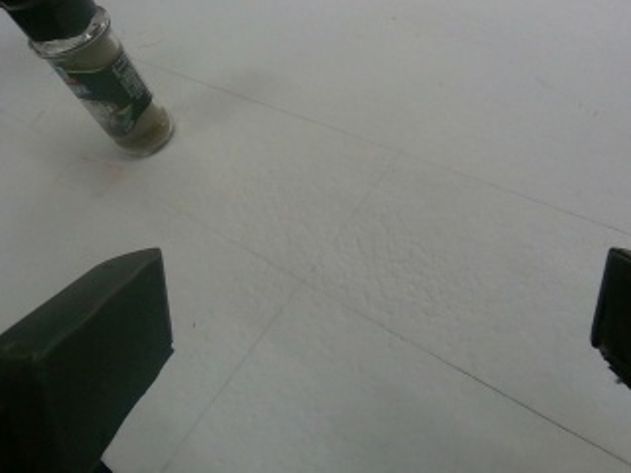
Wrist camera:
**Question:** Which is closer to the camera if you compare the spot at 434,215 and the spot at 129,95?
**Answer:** Between the spot at 434,215 and the spot at 129,95, the one closer to the camera is the spot at 434,215.

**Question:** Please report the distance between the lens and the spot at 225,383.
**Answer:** The spot at 225,383 lies at roughly 18.8 centimeters from the camera.

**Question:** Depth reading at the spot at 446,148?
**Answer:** The z-distance from the camera to the spot at 446,148 is 23.4 centimeters.

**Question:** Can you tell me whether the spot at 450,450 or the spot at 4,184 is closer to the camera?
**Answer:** Comparing how far the spot at 450,450 and the spot at 4,184 are from the camera, the nearer is the spot at 450,450.

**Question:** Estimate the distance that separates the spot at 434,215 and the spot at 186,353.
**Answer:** A string stretched from the spot at 434,215 to the spot at 186,353 would measure 13.5 centimeters.

